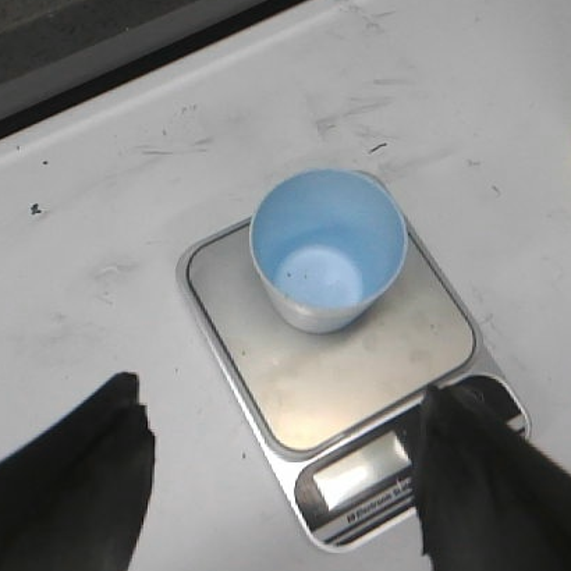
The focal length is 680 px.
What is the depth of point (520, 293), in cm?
44.8
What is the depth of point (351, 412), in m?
0.381
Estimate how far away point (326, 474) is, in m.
0.382
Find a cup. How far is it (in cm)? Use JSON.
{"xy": [327, 233], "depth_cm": 38.1}
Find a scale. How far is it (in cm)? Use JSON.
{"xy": [330, 400], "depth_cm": 38.2}
